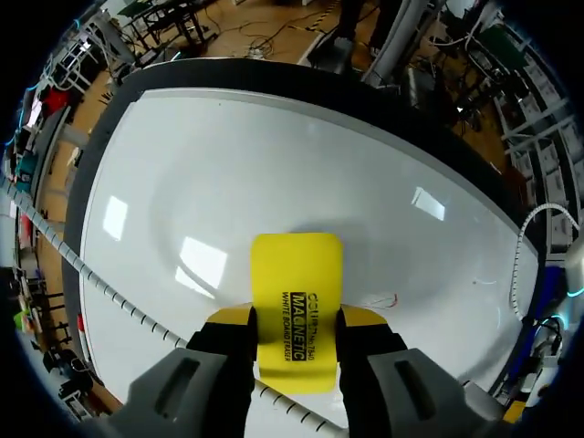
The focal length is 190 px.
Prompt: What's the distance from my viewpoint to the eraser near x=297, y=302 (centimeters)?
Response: 8.9 cm.

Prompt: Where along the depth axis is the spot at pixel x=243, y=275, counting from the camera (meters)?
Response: 0.151 m.

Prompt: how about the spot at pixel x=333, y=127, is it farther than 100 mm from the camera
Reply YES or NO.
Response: YES.

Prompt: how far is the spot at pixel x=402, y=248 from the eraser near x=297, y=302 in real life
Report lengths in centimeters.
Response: 11.6 cm.

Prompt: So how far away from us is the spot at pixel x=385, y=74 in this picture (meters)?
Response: 0.647 m.

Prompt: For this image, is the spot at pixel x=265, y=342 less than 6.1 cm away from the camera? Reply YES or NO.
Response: NO.

